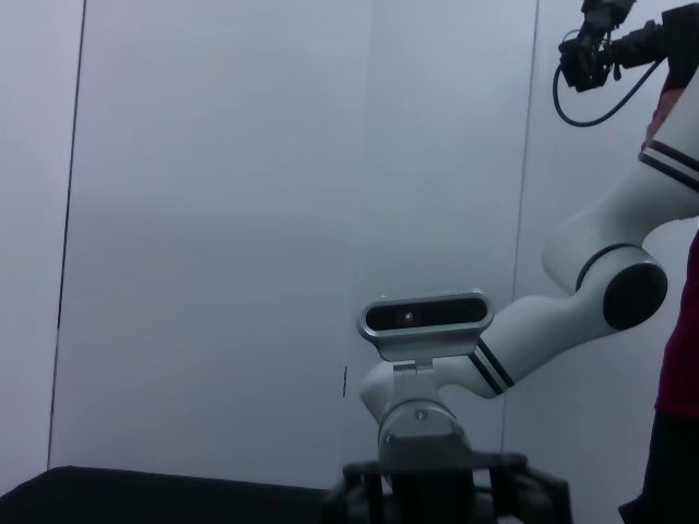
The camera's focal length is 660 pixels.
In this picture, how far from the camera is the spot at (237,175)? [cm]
89.1
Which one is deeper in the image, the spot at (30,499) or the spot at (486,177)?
spot at (486,177)
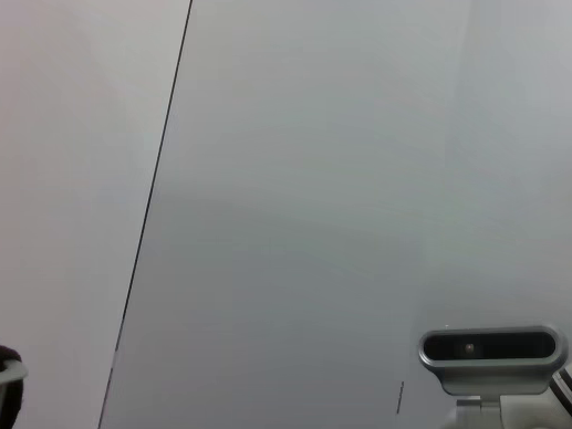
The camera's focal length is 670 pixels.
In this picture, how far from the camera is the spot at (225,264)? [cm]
89.6
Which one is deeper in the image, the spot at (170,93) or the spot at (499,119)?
spot at (499,119)
